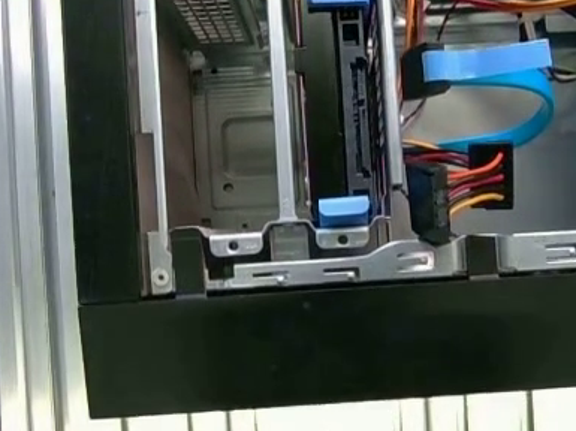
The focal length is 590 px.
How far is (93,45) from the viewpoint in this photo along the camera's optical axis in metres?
0.188

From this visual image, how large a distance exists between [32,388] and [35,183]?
122 mm

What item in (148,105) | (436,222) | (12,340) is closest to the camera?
(436,222)

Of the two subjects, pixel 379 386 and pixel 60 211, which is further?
pixel 60 211

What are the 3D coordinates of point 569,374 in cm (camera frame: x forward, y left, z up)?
(17.0, -8.6, -4.8)

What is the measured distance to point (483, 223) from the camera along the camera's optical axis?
340 mm

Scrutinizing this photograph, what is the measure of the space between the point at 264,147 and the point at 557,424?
9.43 inches

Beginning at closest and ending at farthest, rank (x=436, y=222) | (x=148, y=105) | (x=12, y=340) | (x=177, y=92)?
(x=436, y=222)
(x=148, y=105)
(x=177, y=92)
(x=12, y=340)

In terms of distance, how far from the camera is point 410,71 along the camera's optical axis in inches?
6.47

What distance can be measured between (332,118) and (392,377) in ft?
0.286

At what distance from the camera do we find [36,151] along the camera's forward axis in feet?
1.215

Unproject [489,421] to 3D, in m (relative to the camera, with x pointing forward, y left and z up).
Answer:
(0.335, -0.120, -0.122)

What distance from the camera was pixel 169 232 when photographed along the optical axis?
189 millimetres

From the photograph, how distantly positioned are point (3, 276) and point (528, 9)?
32.2 centimetres

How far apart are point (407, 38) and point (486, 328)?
163 mm

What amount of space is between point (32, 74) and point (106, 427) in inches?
8.52

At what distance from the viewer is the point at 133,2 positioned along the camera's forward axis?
19.4cm

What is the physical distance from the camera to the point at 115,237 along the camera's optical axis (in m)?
0.184

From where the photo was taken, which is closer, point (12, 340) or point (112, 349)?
point (112, 349)

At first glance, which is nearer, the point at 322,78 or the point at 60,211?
the point at 322,78

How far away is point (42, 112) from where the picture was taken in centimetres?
37.2

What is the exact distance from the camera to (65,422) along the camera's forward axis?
0.358 metres

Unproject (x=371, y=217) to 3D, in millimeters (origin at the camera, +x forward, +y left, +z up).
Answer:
(196, -28, -1)
